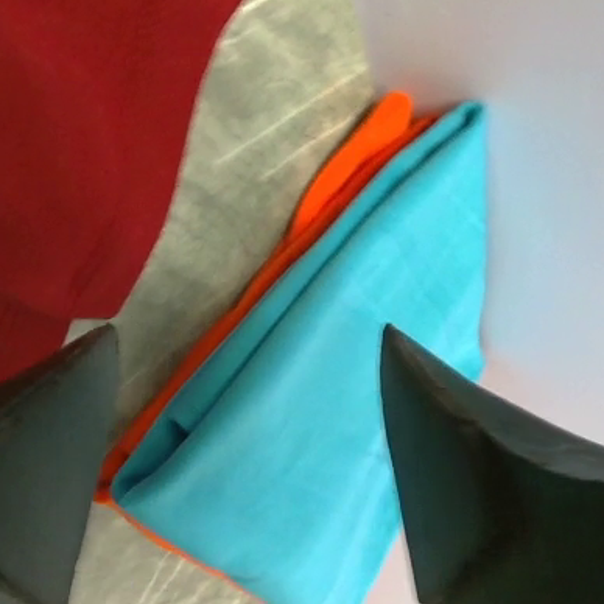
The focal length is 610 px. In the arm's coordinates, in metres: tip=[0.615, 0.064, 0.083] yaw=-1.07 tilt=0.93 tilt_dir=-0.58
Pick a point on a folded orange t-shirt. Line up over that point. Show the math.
Folded orange t-shirt: pixel (357, 150)
Going straight down, the gripper lands at: (97, 265)
Error right in the image ~ 0.122 m
Error up in the image ~ 0.008 m
Image right, in the arm's axes = (cos(yaw), sin(yaw)) = (cos(-1.07), sin(-1.07)) = (0.480, -0.877)
Image up, in the arm's axes = (-sin(yaw), cos(yaw)) = (0.877, 0.480)
Move = error right * image right + error up * image up = 0.122 * (0.480, -0.877) + 0.008 * (0.877, 0.480) = (0.066, -0.103) m
New position = tip + move = (0.615, 0.064) + (0.066, -0.103) = (0.681, -0.039) m
Distance to move = sqrt(0.066**2 + (-0.103)**2) = 0.122 m
Lined up already (within 0.02 m)? 0.122 >= 0.02, so no
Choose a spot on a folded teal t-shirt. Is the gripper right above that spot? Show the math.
Folded teal t-shirt: pixel (349, 408)
Going straight down, the gripper lands at: (97, 265)
Error right in the image ~ 0.081 m
Error up in the image ~ -0.087 m
Image right, in the arm's axes = (cos(yaw), sin(yaw)) = (cos(-1.07), sin(-1.07)) = (0.480, -0.877)
Image up, in the arm's axes = (-sin(yaw), cos(yaw)) = (0.877, 0.480)
Move = error right * image right + error up * image up = 0.081 * (0.480, -0.877) + (-0.087) * (0.877, 0.480) = (-0.037, -0.113) m
New position = tip + move = (0.615, 0.064) + (-0.037, -0.113) = (0.578, -0.049) m
Distance to move = sqrt((-0.037)**2 + (-0.113)**2) = 0.119 m
Lined up (within 0.02 m)? 0.119 >= 0.02, so no
